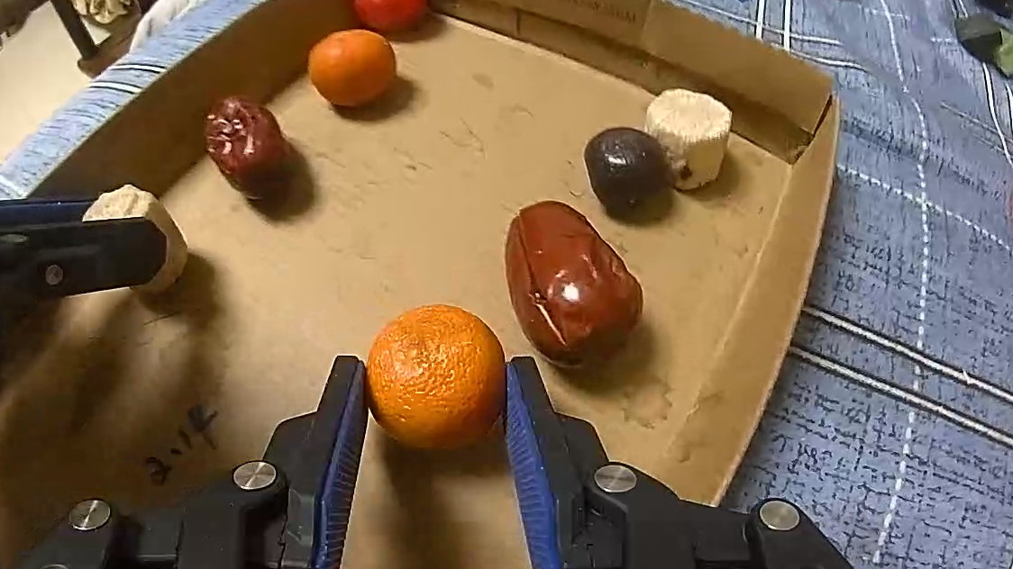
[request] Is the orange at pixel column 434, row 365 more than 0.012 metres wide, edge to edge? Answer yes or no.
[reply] Yes.
